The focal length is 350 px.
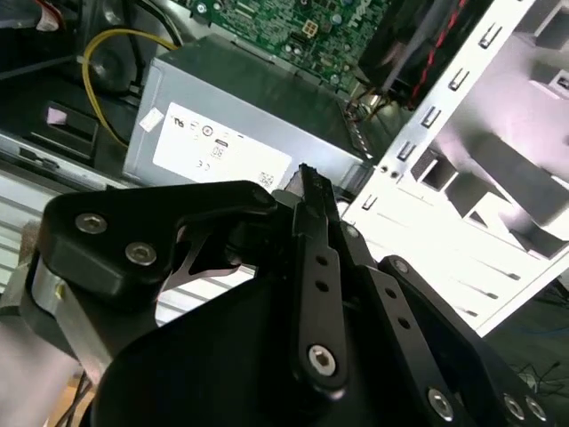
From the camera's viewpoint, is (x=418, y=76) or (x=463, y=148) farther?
(x=463, y=148)

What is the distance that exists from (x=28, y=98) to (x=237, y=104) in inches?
7.57

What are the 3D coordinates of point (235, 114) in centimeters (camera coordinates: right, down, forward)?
(-2.8, -5.6, 20.5)

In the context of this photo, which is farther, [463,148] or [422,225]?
[422,225]

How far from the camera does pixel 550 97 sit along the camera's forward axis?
333 millimetres

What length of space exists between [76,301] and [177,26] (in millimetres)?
313

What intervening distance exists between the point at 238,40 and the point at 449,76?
0.211m

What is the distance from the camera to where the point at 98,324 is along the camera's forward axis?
2.75 inches

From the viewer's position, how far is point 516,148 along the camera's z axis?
0.361 metres

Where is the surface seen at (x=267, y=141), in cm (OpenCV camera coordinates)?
(-1.0, -4.1, 21.3)

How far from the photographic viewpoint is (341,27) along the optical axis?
0.304 metres

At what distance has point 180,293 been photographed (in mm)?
494

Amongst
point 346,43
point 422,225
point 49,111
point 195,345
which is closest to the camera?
point 195,345

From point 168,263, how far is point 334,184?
161 millimetres

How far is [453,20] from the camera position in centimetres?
16.9

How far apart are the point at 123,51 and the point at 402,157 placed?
28.3cm

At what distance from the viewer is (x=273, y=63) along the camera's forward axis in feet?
1.084

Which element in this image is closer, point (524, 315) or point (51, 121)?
point (51, 121)

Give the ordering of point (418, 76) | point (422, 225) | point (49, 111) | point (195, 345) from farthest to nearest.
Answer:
1. point (422, 225)
2. point (49, 111)
3. point (418, 76)
4. point (195, 345)

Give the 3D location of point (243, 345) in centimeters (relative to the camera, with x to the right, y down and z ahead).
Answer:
(-0.8, 2.7, 7.1)

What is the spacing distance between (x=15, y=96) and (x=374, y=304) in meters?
0.312

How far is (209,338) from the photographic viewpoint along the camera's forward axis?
69mm

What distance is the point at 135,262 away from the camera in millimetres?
73
